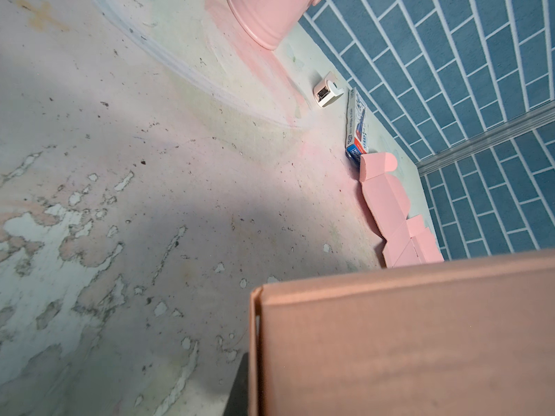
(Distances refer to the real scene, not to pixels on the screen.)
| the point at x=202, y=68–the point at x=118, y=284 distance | 8 inches |
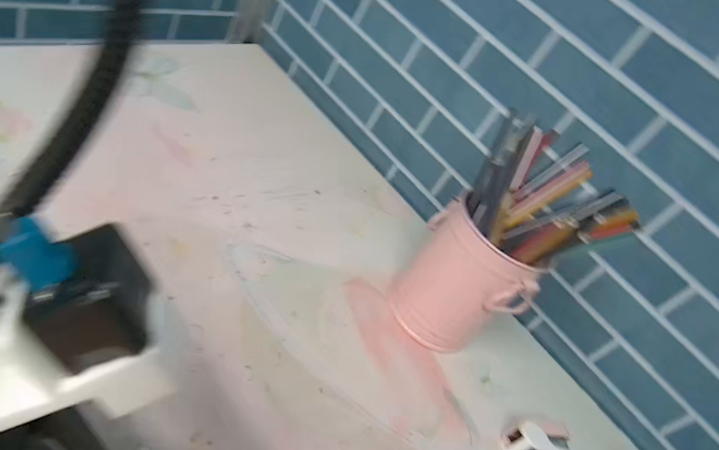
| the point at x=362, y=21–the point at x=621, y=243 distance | 16 inches |
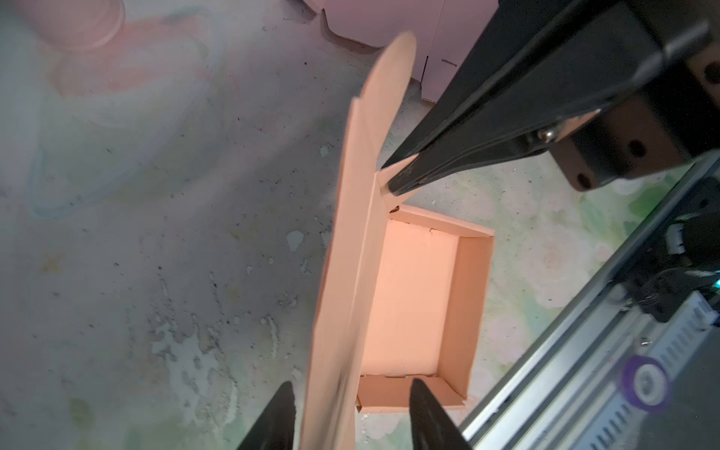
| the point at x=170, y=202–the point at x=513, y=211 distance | 15 inches |
